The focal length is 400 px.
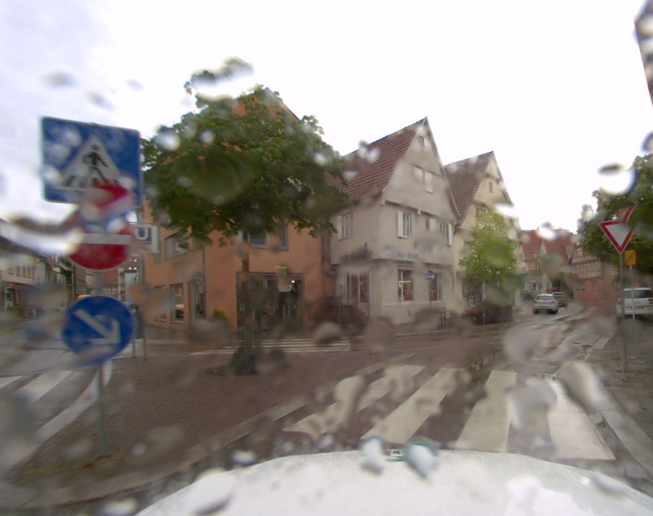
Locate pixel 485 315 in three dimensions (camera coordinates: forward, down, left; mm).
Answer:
(21128, 3147, -8950)

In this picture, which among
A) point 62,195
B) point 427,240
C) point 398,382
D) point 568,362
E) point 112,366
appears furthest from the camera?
point 427,240

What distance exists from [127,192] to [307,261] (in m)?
18.4

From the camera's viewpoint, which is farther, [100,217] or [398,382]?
[398,382]

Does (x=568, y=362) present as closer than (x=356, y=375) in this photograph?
No

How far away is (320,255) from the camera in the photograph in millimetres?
23187

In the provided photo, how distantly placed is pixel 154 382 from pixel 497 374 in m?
6.08

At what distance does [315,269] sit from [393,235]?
486 centimetres

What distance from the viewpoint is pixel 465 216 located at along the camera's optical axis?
2632 cm

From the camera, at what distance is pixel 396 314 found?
2101cm

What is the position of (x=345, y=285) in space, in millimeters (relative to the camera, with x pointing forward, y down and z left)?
(23406, 1606, -1229)

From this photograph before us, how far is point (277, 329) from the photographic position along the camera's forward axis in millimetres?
21527

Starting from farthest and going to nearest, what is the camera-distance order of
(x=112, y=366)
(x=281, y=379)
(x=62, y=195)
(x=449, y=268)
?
(x=449, y=268), (x=112, y=366), (x=281, y=379), (x=62, y=195)

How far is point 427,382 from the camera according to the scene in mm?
6959

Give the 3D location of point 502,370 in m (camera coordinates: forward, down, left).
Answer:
(7.73, 2.30, -3.69)

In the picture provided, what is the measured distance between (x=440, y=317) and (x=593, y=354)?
35.8 feet

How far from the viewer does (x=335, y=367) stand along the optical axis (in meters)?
8.54

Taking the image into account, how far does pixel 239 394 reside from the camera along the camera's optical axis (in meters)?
6.38

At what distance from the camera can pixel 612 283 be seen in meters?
47.6

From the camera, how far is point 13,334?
3.95 m

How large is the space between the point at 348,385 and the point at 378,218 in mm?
14395

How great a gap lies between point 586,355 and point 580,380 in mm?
2206
